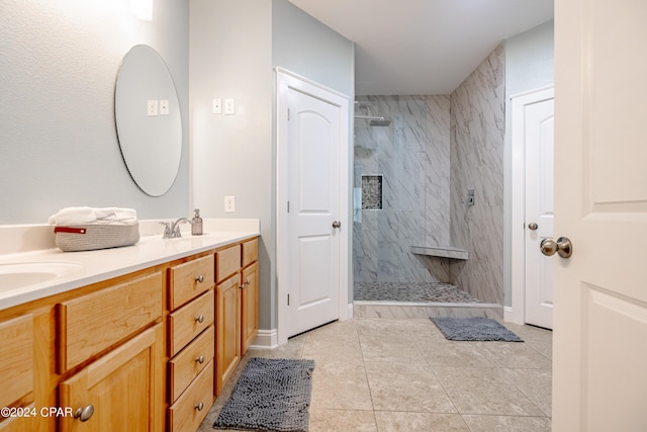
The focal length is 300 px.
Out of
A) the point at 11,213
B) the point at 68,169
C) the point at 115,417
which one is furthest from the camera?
the point at 68,169

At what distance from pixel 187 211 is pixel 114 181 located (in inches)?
27.5

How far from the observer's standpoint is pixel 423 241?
4.35 m

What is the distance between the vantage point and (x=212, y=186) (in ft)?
7.32

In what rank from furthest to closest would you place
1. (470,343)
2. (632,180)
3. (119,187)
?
(470,343) > (119,187) > (632,180)

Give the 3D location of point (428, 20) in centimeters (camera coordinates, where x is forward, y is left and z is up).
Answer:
(257, -89, 167)

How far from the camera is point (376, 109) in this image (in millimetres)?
4402

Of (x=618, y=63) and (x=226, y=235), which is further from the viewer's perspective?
(x=226, y=235)

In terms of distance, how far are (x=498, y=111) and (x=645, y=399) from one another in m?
2.91

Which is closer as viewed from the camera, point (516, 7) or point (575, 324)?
point (575, 324)

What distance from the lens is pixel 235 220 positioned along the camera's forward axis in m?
2.22

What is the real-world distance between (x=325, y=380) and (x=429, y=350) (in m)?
0.86

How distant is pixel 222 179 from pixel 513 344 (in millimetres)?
2507

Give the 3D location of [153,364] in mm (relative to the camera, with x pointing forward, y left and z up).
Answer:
(934, 528, -461)

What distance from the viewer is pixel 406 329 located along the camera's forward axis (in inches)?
102

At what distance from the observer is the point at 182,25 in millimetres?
2145

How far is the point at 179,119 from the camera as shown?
2.12 metres

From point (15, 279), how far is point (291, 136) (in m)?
1.84

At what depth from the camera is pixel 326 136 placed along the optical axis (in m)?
2.62

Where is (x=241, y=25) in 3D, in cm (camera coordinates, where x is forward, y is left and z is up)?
(220, 60, 139)

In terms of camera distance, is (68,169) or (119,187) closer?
(68,169)

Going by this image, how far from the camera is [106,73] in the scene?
1474mm

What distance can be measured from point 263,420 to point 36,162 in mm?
1423
